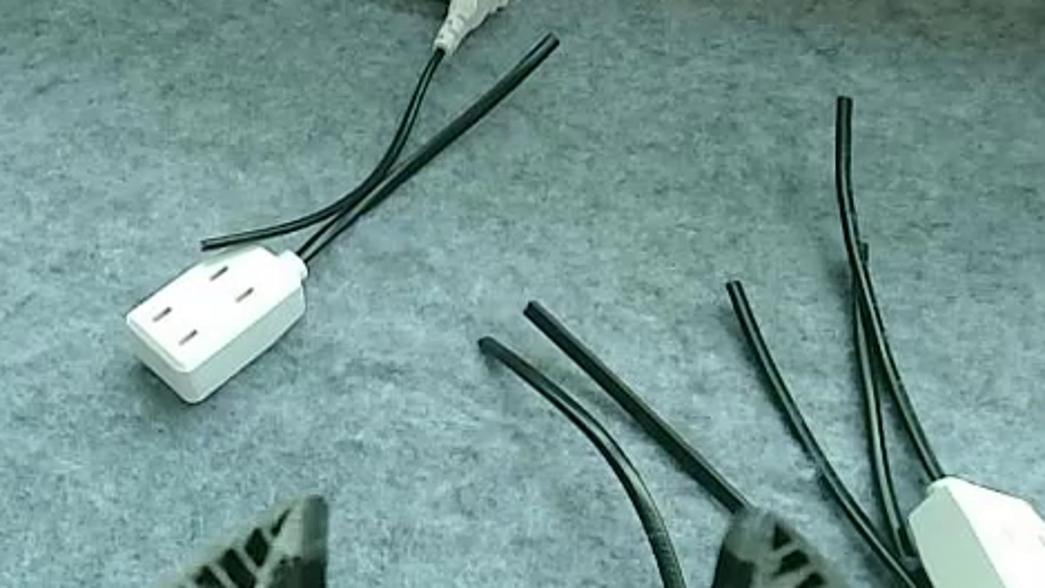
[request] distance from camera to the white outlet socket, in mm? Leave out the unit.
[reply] 297
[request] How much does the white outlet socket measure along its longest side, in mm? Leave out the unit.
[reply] 56
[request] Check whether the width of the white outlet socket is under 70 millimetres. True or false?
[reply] true
